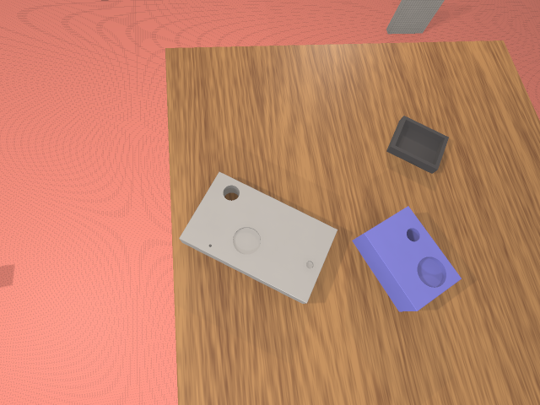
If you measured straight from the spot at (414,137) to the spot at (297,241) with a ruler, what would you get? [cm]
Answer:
31.3 centimetres.
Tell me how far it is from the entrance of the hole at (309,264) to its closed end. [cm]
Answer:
0.4 centimetres.
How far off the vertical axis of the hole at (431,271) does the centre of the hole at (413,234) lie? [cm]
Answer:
5.8 centimetres.
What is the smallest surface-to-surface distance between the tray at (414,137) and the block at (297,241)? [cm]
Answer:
19.3 centimetres.
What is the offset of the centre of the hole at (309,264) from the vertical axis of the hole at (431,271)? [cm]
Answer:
17.5 centimetres.
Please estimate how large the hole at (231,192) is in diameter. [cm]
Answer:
2.5 centimetres.
